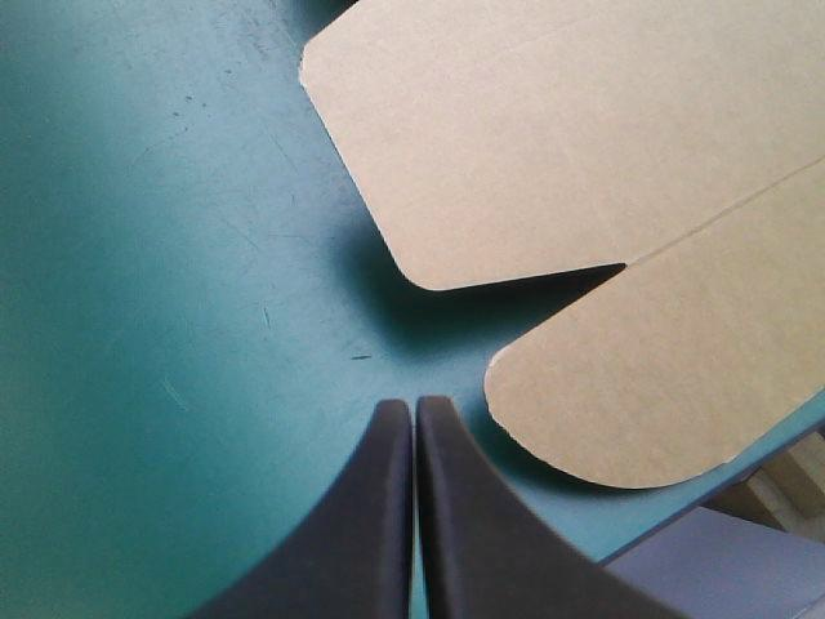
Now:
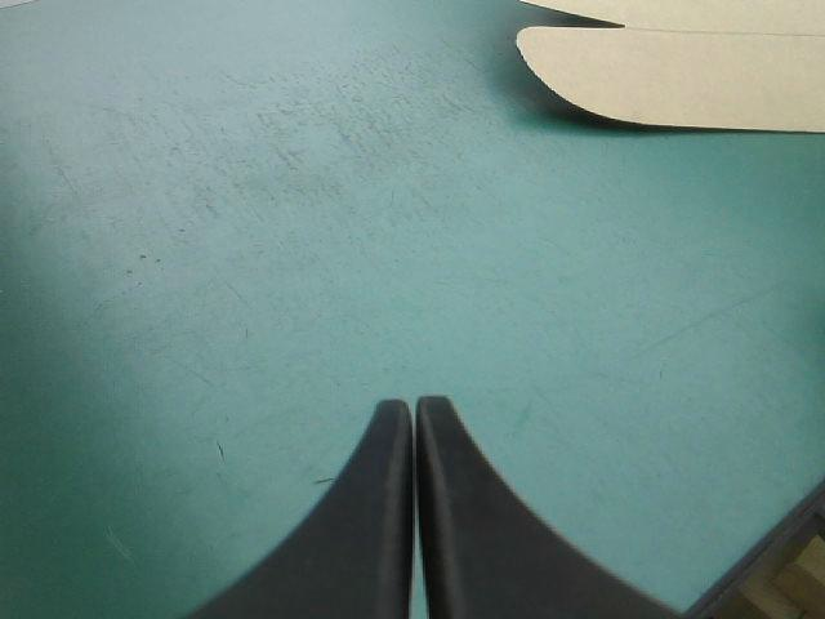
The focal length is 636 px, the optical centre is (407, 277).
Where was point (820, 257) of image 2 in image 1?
out of view
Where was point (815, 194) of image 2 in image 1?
out of view
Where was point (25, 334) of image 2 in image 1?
[73, 171]
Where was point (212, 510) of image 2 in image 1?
[257, 371]
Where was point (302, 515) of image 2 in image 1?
[339, 386]
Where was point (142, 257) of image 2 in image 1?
[188, 98]
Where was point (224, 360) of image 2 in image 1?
[271, 225]
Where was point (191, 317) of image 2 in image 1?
[238, 174]
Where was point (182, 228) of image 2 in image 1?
[229, 69]
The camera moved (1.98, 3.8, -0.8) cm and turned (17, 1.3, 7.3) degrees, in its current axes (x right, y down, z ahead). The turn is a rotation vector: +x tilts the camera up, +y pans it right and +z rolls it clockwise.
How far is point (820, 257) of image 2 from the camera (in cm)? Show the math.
In image 1: out of view, so can't triangulate
Depth ≈ 41.0 cm
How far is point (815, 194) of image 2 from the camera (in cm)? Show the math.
In image 1: out of view, so can't triangulate
Depth ≈ 45.4 cm
